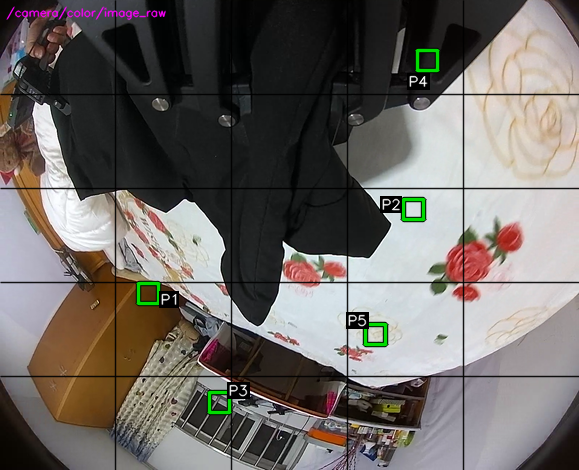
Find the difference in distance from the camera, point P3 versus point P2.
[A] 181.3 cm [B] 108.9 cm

B

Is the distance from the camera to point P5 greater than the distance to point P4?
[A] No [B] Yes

B

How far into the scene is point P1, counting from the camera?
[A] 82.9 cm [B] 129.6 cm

B

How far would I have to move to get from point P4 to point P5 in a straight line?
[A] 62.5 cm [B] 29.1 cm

A

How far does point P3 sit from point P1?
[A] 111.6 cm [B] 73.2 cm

A

